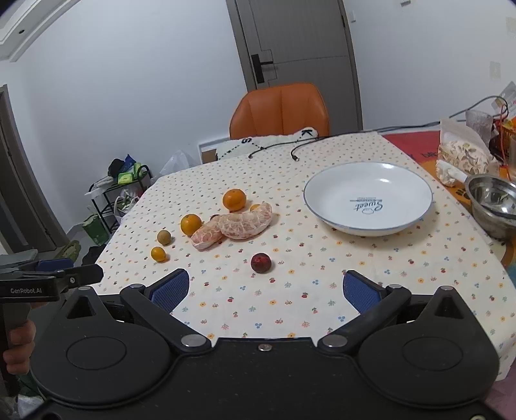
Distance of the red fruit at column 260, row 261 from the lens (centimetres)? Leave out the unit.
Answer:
30.2
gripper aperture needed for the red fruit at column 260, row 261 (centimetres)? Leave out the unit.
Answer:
2.7
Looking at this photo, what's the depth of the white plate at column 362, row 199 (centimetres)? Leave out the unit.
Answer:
38.6
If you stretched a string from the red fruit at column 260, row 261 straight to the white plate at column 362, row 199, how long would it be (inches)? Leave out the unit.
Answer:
8.2
